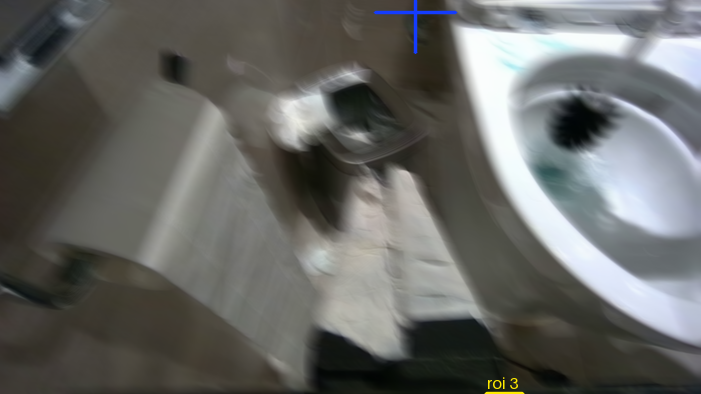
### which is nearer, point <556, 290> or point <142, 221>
point <142, 221>

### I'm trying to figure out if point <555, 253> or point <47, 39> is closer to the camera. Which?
point <47, 39>

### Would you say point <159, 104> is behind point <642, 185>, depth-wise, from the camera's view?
no

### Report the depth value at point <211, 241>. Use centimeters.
21.9 cm

